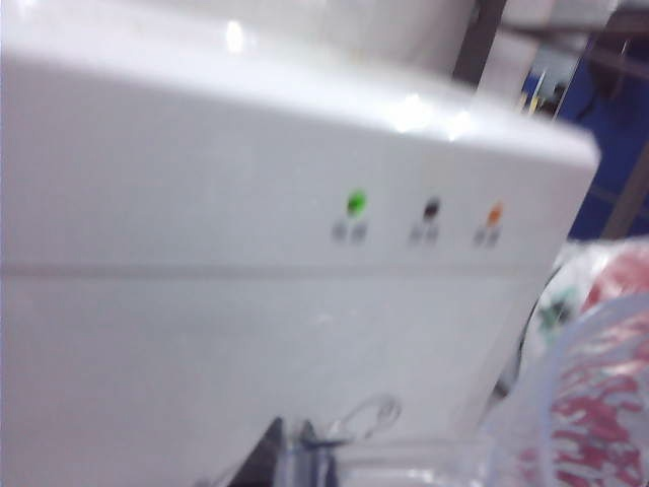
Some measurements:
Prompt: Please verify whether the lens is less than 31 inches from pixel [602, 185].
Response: No

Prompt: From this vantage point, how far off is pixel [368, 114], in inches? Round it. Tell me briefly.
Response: 4 inches.

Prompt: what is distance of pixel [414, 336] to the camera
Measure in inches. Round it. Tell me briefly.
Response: Looks like 6 inches.

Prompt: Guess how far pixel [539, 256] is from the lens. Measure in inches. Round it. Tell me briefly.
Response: Roughly 6 inches.

